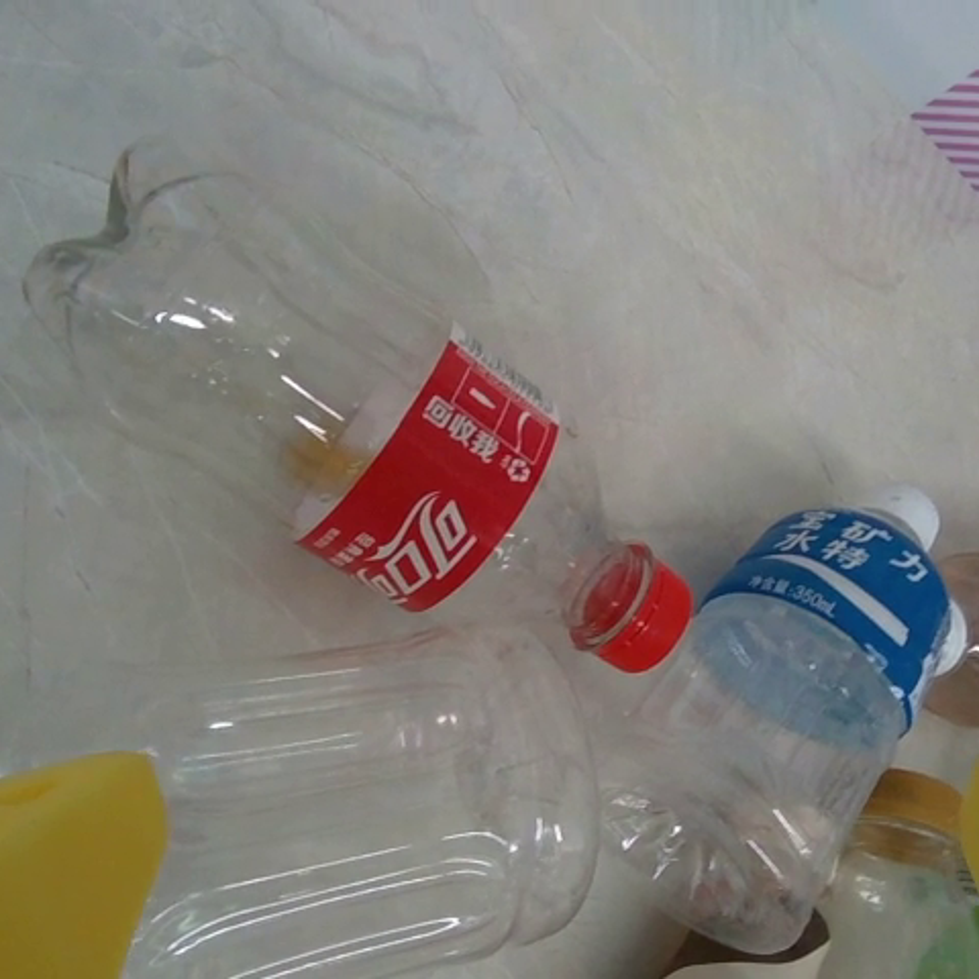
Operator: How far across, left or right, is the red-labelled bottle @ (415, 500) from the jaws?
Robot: About 2.8 centimetres to the left.
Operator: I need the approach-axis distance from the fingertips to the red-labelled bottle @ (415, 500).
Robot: The red-labelled bottle @ (415, 500): 7.3 centimetres.
